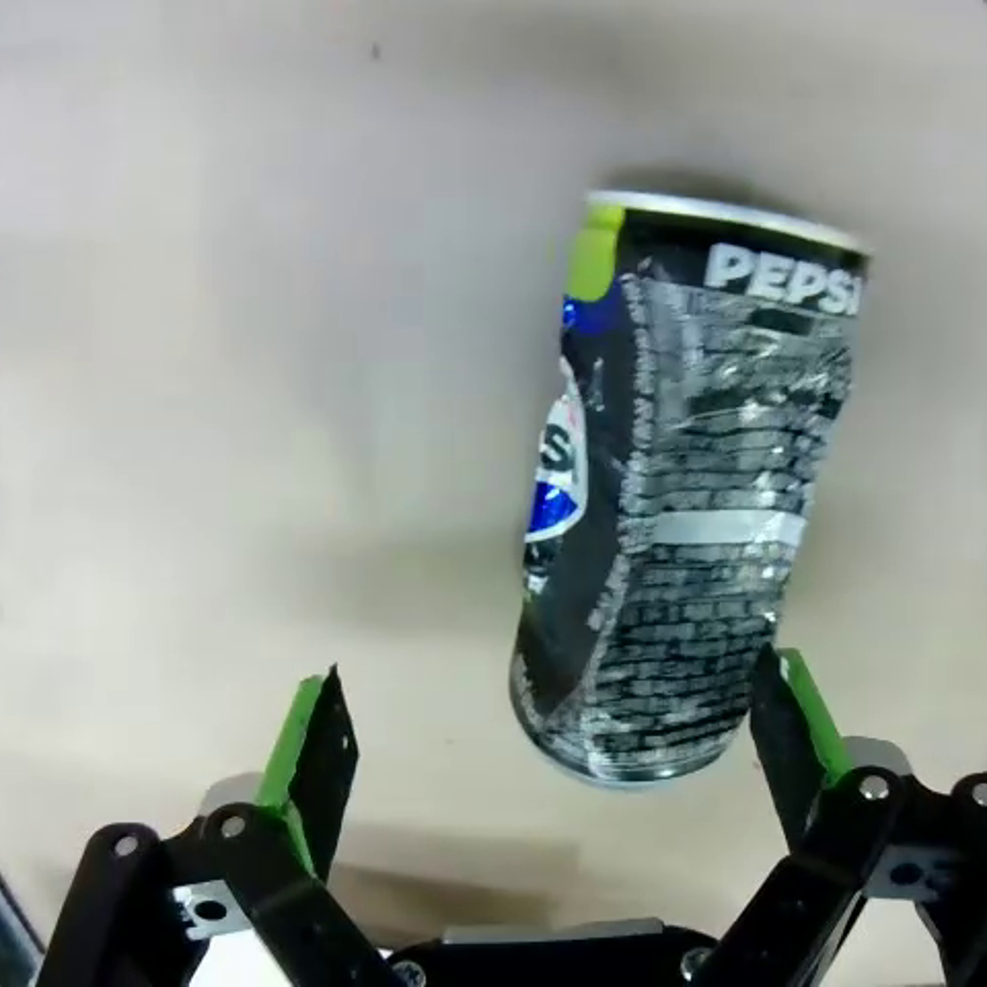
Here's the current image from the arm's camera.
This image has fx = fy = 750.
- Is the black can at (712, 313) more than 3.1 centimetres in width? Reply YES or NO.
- YES.
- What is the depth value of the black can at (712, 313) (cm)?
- Roughly 10.9 centimetres.
